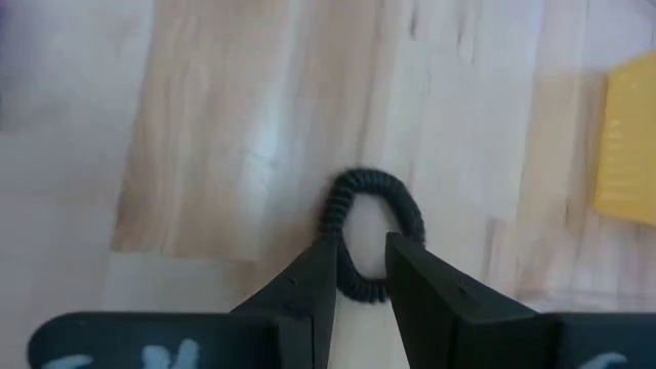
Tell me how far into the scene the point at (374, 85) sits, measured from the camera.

~0.134 metres

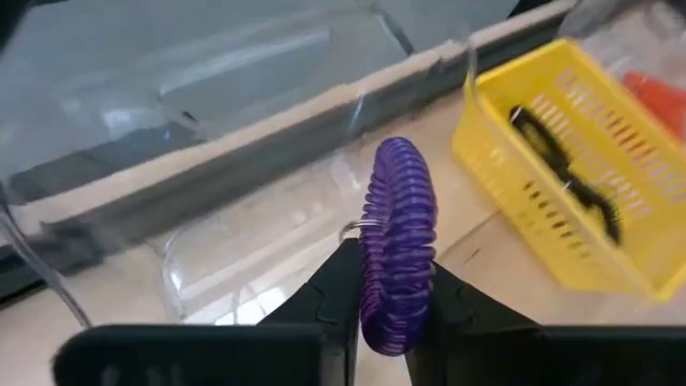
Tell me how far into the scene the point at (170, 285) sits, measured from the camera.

~0.179 metres

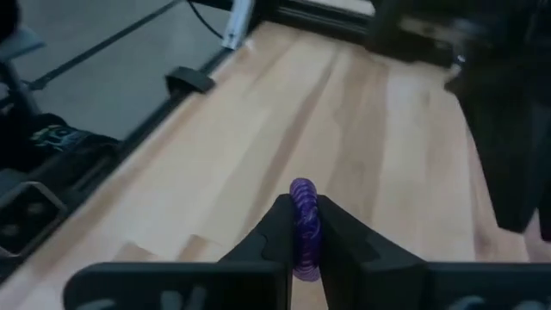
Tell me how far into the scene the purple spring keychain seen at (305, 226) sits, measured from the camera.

~0.090 metres

